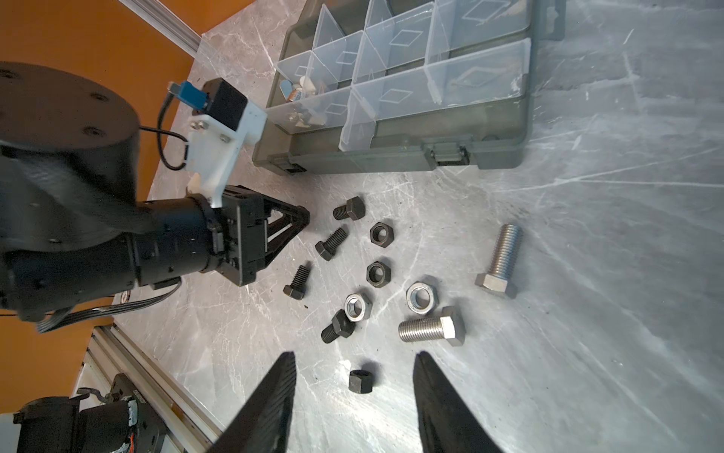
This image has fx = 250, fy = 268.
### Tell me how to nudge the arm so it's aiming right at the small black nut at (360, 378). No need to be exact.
right 8 mm, then down 121 mm

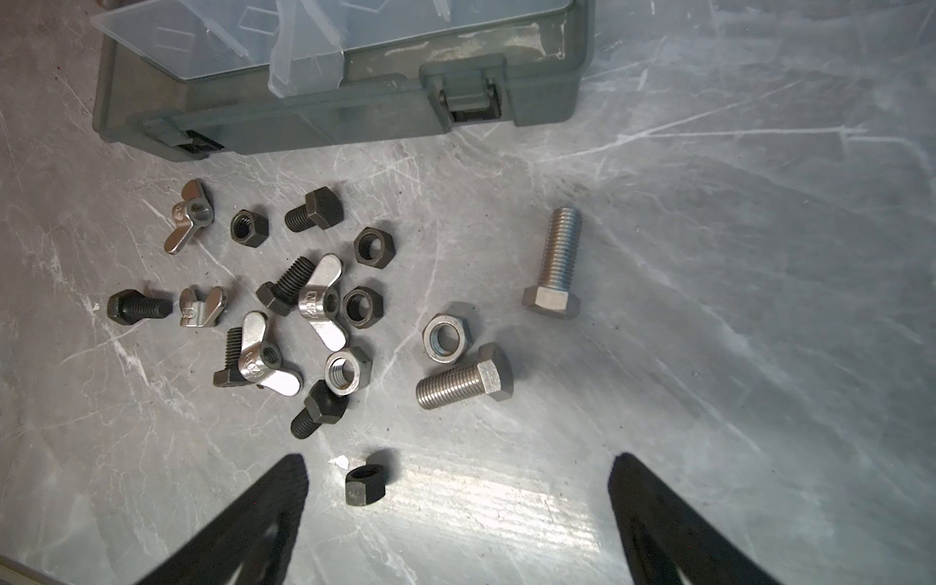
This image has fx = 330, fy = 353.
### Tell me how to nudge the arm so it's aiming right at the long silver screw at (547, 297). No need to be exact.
right 43 mm, then up 15 mm

